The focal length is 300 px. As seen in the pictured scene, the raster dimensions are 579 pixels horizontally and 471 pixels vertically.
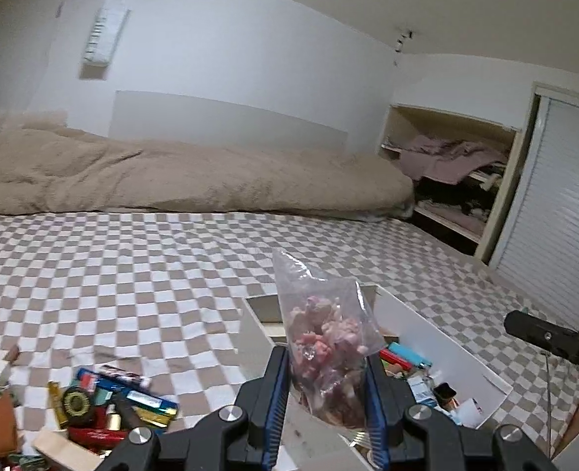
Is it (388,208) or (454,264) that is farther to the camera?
(388,208)

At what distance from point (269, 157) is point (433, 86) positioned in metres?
0.946

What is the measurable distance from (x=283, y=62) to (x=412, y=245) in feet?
3.328

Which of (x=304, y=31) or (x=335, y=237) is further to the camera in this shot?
(x=304, y=31)

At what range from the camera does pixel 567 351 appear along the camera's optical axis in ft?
0.363

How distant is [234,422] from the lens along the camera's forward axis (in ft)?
0.218

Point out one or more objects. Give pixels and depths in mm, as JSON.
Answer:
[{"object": "checkered bedspread", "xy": [127, 275], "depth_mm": 586}]

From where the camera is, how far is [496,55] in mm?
969

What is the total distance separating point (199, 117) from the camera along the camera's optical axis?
1.210 metres

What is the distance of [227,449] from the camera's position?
6.0cm

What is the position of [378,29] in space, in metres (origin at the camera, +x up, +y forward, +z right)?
(1.075, 1.249, 0.408)

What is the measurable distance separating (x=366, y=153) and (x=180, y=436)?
161.2 centimetres

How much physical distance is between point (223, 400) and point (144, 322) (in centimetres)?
21.0

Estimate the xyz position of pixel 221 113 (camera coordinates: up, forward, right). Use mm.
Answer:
(541, 1245, -308)

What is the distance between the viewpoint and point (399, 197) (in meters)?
1.341

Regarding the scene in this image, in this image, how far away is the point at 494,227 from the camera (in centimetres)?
104.2

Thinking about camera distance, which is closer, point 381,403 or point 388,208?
point 381,403

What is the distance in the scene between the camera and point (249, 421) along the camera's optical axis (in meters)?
0.069
